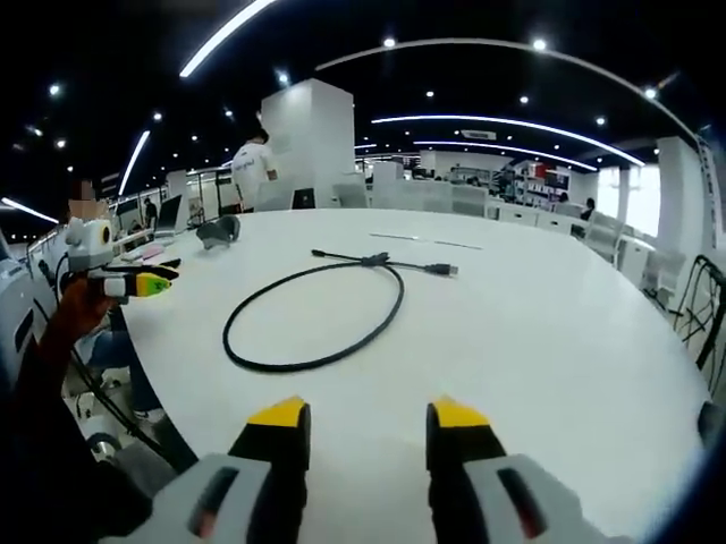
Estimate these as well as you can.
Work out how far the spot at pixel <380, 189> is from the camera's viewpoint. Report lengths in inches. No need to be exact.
Close to 48 inches.
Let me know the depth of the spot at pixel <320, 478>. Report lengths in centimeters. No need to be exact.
It's 10 centimeters away.
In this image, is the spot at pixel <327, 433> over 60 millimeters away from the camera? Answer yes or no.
yes
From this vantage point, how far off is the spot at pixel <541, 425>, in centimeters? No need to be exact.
Looks like 11 centimeters.
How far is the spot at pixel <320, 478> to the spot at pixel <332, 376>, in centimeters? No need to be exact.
That's roughly 8 centimeters.
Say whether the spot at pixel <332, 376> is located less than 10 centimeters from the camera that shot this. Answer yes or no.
no
